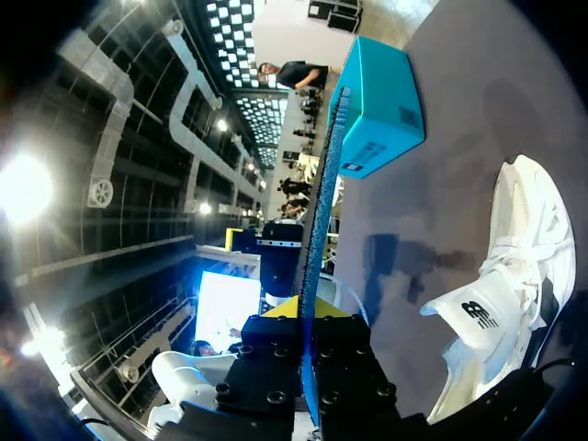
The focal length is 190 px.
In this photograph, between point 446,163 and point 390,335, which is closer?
point 446,163

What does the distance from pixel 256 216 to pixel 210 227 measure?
2018 mm

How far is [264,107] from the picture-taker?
21.827 feet

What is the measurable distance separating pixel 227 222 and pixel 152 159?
13.923 feet

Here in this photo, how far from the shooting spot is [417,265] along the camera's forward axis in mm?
314

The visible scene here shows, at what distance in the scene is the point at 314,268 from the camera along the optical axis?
9.6 cm

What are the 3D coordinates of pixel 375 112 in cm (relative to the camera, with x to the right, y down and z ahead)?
(12.2, -20.2, 28.6)

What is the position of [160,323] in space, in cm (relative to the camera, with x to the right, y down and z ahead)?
(-490.9, 328.3, 446.2)

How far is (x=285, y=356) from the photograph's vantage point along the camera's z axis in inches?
2.61

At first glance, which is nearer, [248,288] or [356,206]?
[356,206]

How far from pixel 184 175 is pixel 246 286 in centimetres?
561.5

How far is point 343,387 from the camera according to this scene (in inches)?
1.94

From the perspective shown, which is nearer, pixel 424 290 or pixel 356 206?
pixel 424 290

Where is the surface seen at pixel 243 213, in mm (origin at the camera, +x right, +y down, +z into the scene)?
(-2703, -524, 7881)

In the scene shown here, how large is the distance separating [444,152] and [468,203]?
106 millimetres

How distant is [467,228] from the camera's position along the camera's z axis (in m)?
0.203

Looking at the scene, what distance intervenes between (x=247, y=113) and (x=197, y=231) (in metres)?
5.282

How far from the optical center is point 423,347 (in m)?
0.237

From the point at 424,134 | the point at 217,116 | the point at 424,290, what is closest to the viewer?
the point at 424,290

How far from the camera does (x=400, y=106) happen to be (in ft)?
0.961

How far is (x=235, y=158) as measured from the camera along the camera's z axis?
7886mm

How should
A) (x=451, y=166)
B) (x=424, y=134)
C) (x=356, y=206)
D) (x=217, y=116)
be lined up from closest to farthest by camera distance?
(x=451, y=166) → (x=424, y=134) → (x=356, y=206) → (x=217, y=116)

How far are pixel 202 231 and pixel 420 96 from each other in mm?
7943
